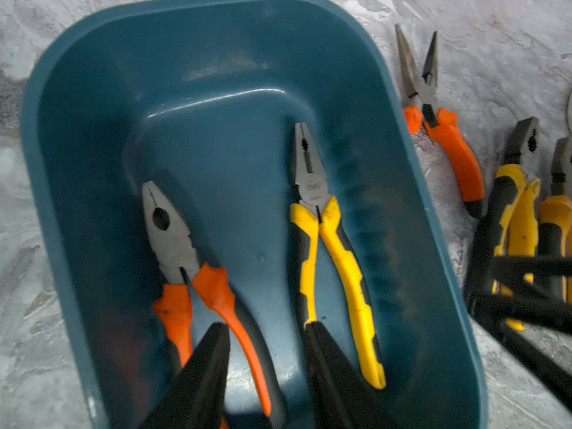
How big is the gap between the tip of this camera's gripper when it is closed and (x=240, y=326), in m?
0.055

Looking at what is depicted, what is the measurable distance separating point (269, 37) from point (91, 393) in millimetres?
177

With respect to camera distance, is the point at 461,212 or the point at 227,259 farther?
the point at 461,212

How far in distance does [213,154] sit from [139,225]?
2.47 inches

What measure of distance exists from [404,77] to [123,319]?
0.819 feet

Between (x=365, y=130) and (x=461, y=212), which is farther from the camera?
(x=461, y=212)

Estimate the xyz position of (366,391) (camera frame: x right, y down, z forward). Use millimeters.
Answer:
(21, 45, 69)

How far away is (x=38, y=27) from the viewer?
0.435ft

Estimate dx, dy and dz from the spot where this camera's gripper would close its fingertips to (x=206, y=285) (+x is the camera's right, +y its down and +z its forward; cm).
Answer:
(-3.9, -0.7, 4.0)

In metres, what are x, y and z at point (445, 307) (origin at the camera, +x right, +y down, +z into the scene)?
(0.081, 0.044, 0.132)

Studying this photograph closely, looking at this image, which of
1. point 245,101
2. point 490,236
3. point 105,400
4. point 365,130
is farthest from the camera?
point 490,236

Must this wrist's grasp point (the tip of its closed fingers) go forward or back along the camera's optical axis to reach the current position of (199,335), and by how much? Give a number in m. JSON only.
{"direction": "forward", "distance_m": 0.051}

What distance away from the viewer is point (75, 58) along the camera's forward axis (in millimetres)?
90

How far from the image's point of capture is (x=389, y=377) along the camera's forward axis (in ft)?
0.559

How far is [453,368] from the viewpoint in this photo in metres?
0.137

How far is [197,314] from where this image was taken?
0.148m

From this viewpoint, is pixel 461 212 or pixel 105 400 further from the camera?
pixel 461 212

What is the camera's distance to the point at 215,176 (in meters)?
0.159

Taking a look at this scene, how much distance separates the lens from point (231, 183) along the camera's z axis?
16.1 cm

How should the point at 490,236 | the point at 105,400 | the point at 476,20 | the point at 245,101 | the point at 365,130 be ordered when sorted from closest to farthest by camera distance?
the point at 105,400
the point at 365,130
the point at 245,101
the point at 490,236
the point at 476,20

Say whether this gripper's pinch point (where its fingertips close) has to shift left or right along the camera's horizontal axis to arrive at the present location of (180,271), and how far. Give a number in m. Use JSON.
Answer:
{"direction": "left", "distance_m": 0.053}

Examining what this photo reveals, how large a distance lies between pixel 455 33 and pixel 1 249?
0.387m

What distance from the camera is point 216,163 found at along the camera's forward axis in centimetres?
15.9

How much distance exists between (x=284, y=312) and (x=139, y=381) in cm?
8.9

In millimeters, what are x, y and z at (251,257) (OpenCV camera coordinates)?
(-24, 27, 163)

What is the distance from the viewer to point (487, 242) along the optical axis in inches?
8.38

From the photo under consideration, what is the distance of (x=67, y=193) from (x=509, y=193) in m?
0.307
